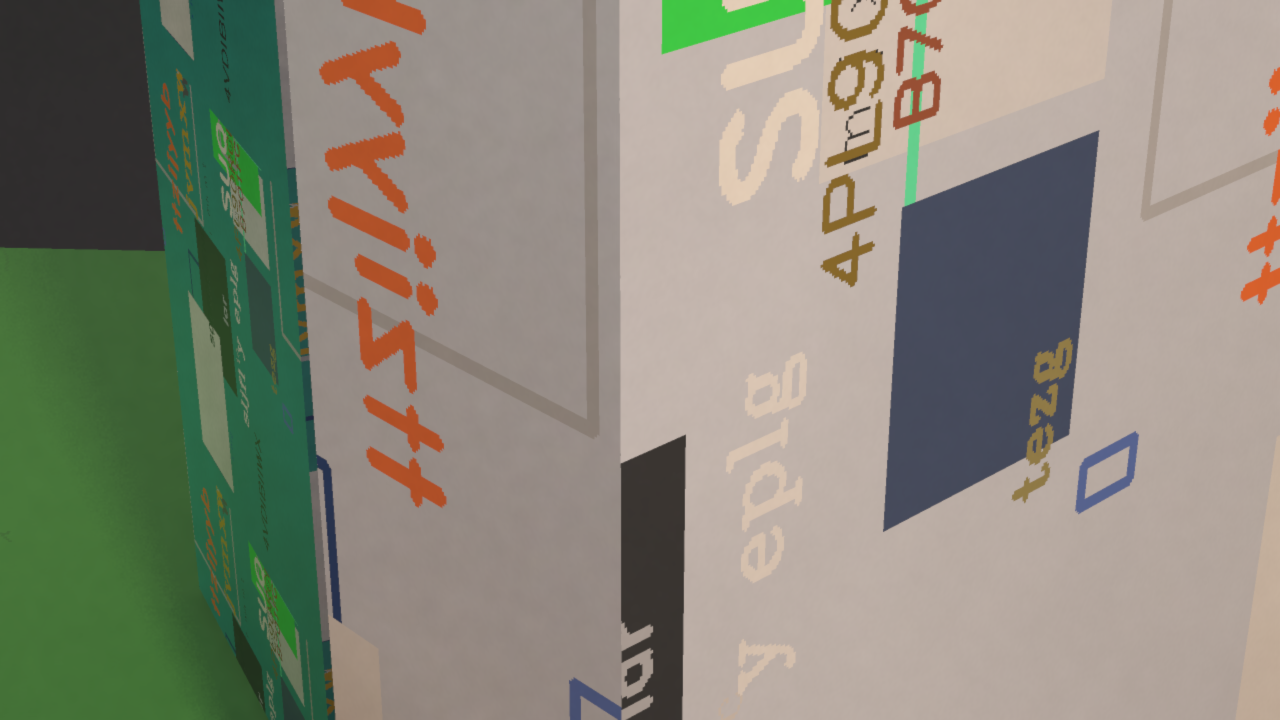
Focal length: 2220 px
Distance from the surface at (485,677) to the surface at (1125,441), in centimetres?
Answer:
The distance is about 9.1 cm.
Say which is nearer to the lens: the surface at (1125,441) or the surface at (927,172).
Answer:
The surface at (927,172) is closer.
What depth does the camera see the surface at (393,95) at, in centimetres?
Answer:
It's roughly 22.8 cm from the lens.
